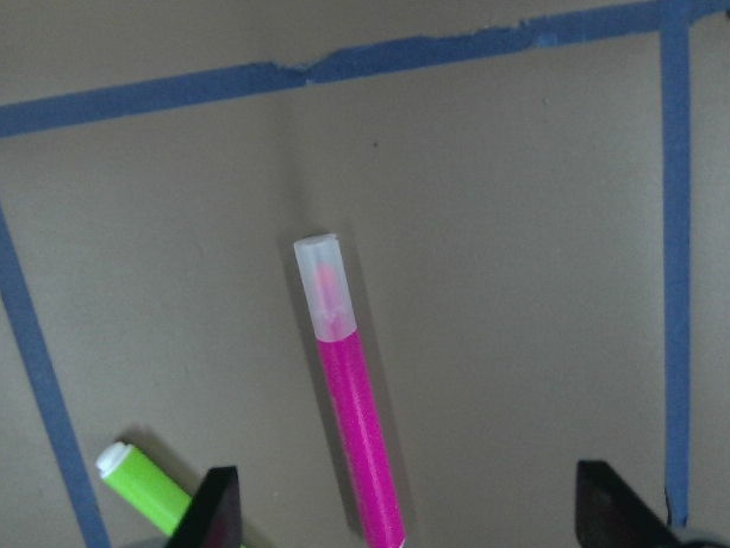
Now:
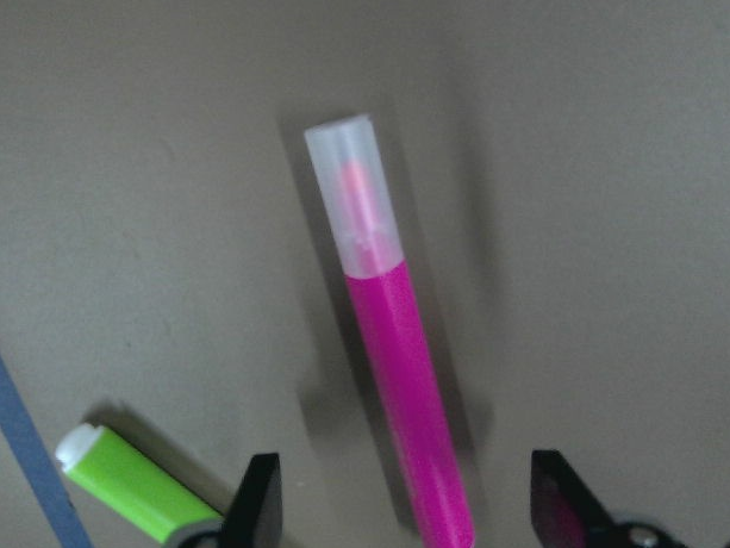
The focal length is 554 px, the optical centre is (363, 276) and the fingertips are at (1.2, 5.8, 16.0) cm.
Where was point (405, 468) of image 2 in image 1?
[354, 481]
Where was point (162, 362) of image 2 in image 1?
[180, 396]
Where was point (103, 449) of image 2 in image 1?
[130, 462]
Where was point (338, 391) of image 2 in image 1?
[307, 422]
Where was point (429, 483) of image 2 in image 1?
[371, 492]
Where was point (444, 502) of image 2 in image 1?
[382, 507]
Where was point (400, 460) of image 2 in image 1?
[353, 477]
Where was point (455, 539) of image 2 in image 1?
[390, 536]
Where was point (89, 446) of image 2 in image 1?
[121, 459]
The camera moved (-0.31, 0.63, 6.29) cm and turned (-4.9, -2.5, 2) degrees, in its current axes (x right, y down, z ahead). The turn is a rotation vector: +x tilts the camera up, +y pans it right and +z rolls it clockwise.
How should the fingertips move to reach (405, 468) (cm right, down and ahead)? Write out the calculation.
In image 1: (354, 481)
Lens distortion: small
With the camera's turn undone = (354, 481) rotated by (4.9, 2.5, -2) degrees = (384, 429)
Parallax in y = 429 - 468 = -39 px
Pixels from centre = 429 - 276 = 153 px
Depth = (focal length * move down - pixels from centre * move ahead) / parallax = (554 * 0.63 - 153 * 6.29) / (-39) = (349.02 - 962.37) / (-39) = -613.35 / (-39) = 15.7 cm
Right of the camera = (x - centre x) * depth / focal length = (405 - 363) * 15.7 / 554 = 1.2 cm
Down from the camera = (y - centre y) * depth / focal length = (468 - 276) * 15.7 / 554 = 5.4 cm
From the fingertips = (right, down, depth) - fingertips = (1.2, 5.4, 15.7) - (1.2, 5.8, 16.0) = (0.0, -0.4, -0.3) cm
Is that point where the fingertips would close? yes
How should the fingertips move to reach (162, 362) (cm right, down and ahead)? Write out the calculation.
In image 1: (180, 396)
Lens distortion: small
With the camera's turn undone = (180, 396) rotated by (4.9, 2.5, -2) degrees = (212, 352)
Parallax in x = 212 - 162 = 50 px
Pixels from centre = 212 - 363 = -151 px
Depth = (focal length * move right - pixels from centre * move ahead) / parallax = (554 * (-0.31) - (-151) * 6.29) / 50 = (-171.74 - (-949.79)) / 50 = 778.05 / 50 = 15.6 cm
Right of the camera = (x - centre x) * depth / focal length = (162 - 363) * 15.6 / 554 = -5.7 cm
Down from the camera = (y - centre y) * depth / focal length = (362 - 276) * 15.6 / 554 = 2.4 cm
From the fingertips = (right, down, depth) - fingertips = (-5.7, 2.4, 15.6) - (1.2, 5.8, 16.0) = (-6.9, -3.4, -0.4) cm
Is that point where the fingertips would close? no
